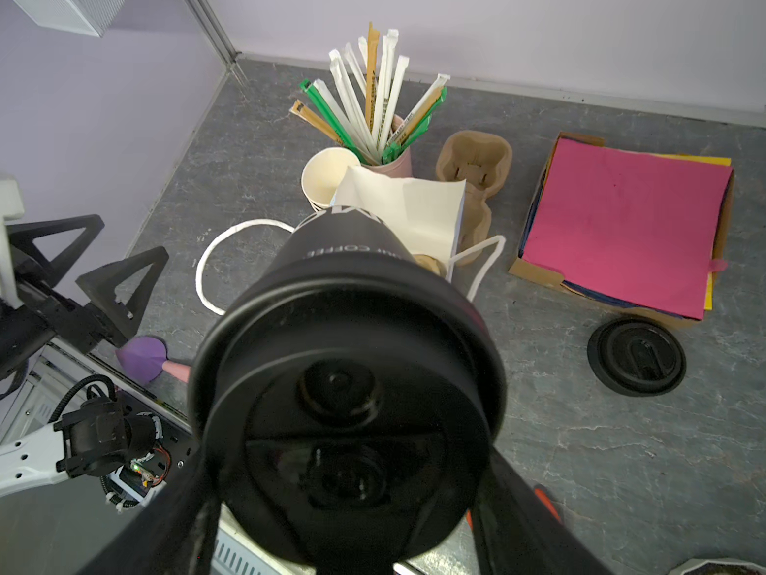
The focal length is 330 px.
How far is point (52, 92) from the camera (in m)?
0.579
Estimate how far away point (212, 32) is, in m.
0.791
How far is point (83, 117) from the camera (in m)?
0.630
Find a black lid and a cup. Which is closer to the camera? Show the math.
Black lid: pixel (634, 352), depth ~ 40.2 cm
Cup: pixel (326, 167), depth ~ 49.5 cm
Depths: 40.2 < 49.5
Closer to the camera: black lid
